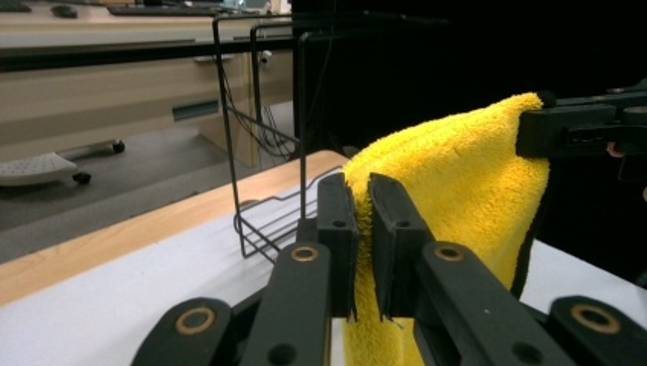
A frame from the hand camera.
Estimate the true distance between pixel (507,224) and pixel (80,232).

Going straight from pixel (507,224) to pixel (80,232) covers 5.2 ft.

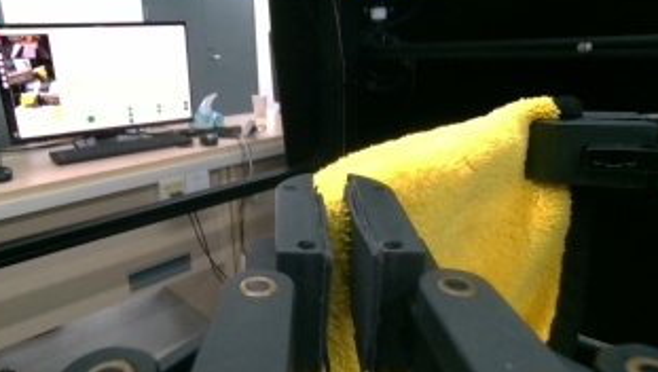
Estimate the true distance between pixel (364,81) and pixel (140,151).

Going straight from pixel (364,81) to pixel (140,151) covers 2.5 ft.

